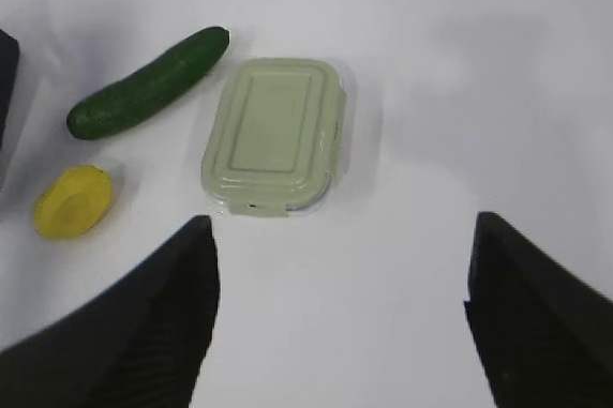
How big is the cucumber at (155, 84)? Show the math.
True size ≈ 16.8 cm
Endpoints: (72, 134), (228, 42)
Size in the image = √((228 − 72)² + (134 − 42)²) = 181 px
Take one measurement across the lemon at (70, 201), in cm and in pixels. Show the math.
True size ≈ 4.6 cm
Endpoints: (53, 184), (93, 224)
Size in the image = √((93 − 53)² + (224 − 184)²) = 57 px
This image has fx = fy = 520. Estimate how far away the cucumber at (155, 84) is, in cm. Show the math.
Distance from the camera = focal length × true size ÷ size in the image = 520 × 16.8 ÷ 181 = 48.3 cm
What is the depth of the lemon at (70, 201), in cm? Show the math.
Distance from the camera = focal length × true size ÷ size in the image = 520 × 4.6 ÷ 57 = 42.0 cm
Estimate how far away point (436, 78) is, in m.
0.512
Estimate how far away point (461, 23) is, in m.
0.545
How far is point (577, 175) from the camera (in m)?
0.446
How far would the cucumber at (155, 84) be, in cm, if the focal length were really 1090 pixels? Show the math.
Distance from the camera = focal length × true size ÷ size in the image = 1090 × 16.8 ÷ 181 = 101.2 cm
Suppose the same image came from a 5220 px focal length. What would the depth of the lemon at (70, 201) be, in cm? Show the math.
Distance from the camera = focal length × true size ÷ size in the image = 5220 × 4.6 ÷ 57 = 421.3 cm
